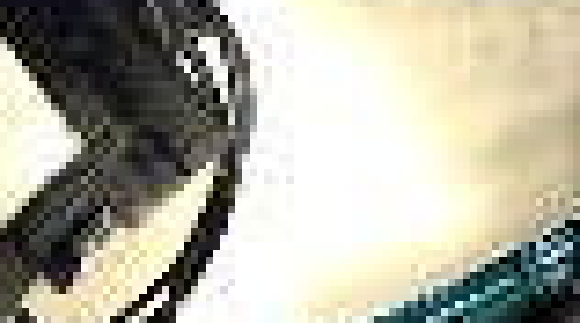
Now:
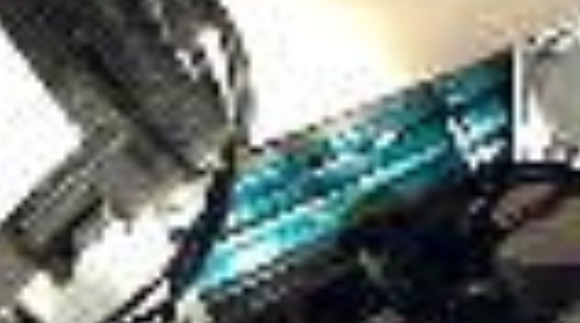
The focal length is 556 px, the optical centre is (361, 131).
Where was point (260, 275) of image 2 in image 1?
out of view
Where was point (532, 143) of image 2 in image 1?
out of view
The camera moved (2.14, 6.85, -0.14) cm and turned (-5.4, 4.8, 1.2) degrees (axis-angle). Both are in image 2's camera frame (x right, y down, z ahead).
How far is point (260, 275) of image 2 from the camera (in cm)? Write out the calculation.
In image 1: out of view, so can't triangulate
Depth ≈ 44.7 cm
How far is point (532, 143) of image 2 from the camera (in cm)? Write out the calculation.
In image 1: out of view, so can't triangulate
Depth ≈ 53.7 cm
